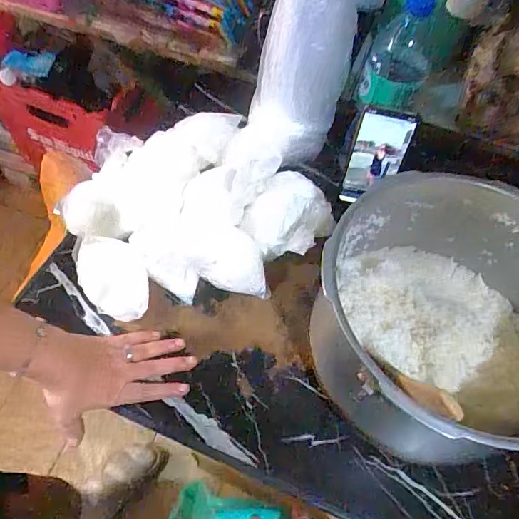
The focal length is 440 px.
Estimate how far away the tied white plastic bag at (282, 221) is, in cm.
59.3
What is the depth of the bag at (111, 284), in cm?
54.2
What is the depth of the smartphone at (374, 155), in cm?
60.5
